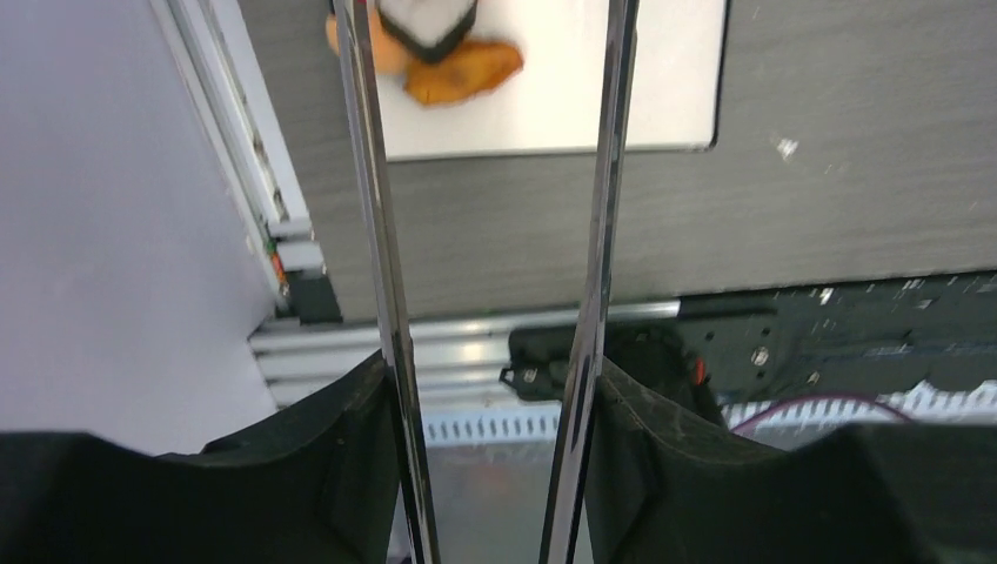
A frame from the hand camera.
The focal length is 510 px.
Looking at the picture, what's the actual width of the orange-brown food seen at <482, 64>? Reply in plain English.

About 0.025 meters, judging by the image.

longest dimension the orange-brown food seen at <482, 64>
Reply in plain English.

Looks like 0.066 meters.

